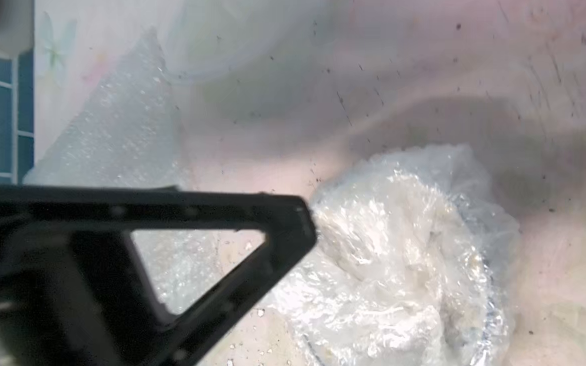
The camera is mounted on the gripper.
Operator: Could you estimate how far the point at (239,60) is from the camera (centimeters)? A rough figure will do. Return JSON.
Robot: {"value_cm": 33}
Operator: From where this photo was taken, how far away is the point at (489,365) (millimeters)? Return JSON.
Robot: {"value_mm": 134}
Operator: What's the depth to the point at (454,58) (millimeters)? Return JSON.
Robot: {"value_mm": 208}
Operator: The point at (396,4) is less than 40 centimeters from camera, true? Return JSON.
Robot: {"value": true}
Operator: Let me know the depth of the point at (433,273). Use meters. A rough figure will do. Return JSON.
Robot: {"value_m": 0.16}
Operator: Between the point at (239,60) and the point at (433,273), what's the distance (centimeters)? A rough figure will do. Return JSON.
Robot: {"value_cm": 25}
